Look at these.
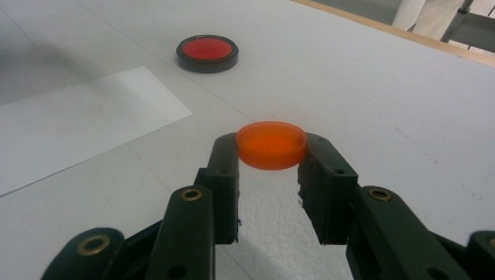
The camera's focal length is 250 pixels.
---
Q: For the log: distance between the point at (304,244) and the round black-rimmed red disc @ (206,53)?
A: Roughly 21.8 cm.
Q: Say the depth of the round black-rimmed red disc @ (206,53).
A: Roughly 27.8 cm.
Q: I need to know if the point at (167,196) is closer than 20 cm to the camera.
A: Yep.
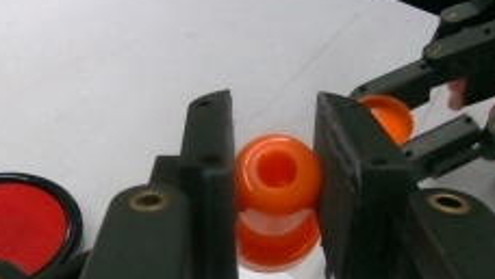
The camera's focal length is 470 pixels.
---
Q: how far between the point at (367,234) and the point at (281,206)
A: Roughly 2.1 cm.
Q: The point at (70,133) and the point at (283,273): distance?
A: Roughly 14.2 cm.
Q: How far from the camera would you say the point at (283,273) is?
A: Roughly 22.1 cm.
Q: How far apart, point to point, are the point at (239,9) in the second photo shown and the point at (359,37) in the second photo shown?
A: Roughly 10.2 cm.
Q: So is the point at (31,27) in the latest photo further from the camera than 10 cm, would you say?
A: Yep.
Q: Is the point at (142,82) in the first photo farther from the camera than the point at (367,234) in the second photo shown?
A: Yep.
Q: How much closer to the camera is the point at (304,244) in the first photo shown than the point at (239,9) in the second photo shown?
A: 25.7 cm.
